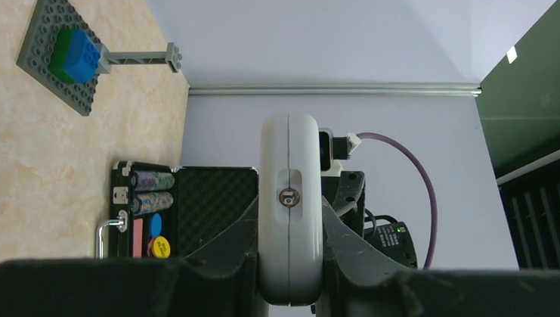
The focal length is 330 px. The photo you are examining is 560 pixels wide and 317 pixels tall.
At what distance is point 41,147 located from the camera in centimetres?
41.7

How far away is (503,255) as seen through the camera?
34.12 inches

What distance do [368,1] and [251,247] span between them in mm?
790

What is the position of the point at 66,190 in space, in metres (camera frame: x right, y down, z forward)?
(-0.297, 0.044, 0.461)

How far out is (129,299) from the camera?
0.03m

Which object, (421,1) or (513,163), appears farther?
(513,163)

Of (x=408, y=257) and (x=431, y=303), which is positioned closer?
(x=431, y=303)

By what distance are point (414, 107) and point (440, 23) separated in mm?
301

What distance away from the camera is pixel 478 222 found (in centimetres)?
90.4

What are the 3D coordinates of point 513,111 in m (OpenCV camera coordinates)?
(1.187, -0.238, 1.605)

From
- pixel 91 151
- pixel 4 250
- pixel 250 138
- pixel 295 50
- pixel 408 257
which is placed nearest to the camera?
pixel 408 257

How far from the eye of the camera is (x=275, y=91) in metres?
1.06

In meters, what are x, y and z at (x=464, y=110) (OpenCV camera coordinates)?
(0.597, -0.156, 1.031)

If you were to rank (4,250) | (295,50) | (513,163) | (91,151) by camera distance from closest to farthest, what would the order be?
(4,250)
(91,151)
(295,50)
(513,163)

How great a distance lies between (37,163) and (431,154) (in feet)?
3.14

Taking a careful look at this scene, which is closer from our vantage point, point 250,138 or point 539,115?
point 250,138

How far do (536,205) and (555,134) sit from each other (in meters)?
0.70

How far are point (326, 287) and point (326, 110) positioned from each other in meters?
0.99

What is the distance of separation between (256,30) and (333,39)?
205 millimetres

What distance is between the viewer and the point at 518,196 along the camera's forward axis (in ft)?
7.93

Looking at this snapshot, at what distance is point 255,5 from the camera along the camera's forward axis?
76.0 centimetres

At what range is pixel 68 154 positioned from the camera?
1.528ft

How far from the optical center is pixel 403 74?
3.285ft
